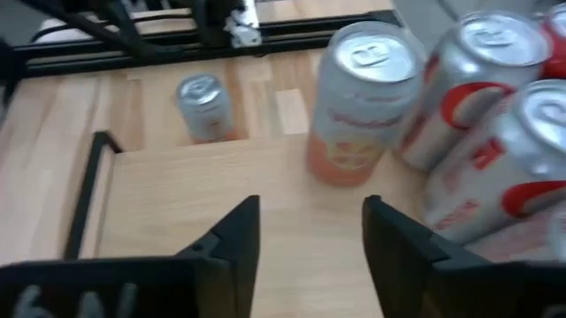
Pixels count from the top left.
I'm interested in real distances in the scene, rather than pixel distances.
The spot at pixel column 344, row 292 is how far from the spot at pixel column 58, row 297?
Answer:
20.2 centimetres
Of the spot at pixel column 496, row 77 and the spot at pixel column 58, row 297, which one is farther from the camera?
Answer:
the spot at pixel column 496, row 77
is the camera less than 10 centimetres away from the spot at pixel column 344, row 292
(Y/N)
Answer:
N
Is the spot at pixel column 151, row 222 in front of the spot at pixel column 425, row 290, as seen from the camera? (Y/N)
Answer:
N
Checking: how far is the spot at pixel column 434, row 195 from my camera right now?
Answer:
21.5 centimetres
